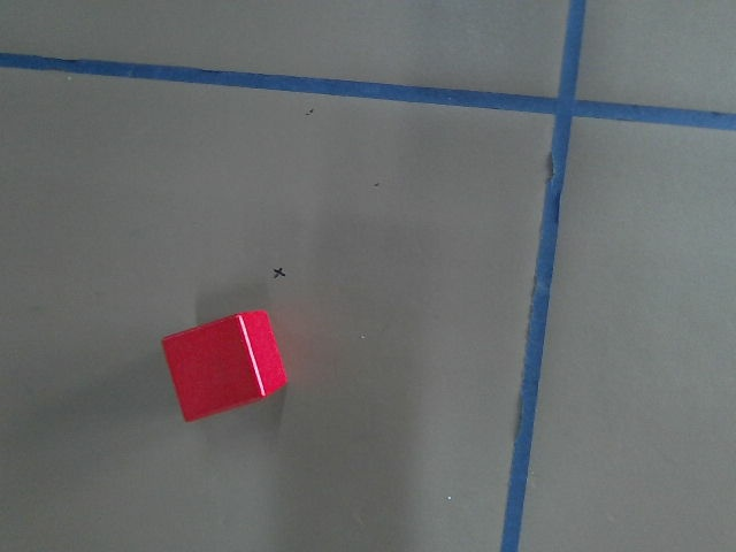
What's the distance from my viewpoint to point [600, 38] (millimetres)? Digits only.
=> 327
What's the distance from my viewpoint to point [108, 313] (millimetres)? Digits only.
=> 360
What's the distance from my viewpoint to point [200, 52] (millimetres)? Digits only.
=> 357
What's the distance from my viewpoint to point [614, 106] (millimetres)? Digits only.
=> 324
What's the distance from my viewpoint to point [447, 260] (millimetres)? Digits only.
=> 334
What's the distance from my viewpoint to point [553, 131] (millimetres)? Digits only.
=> 328
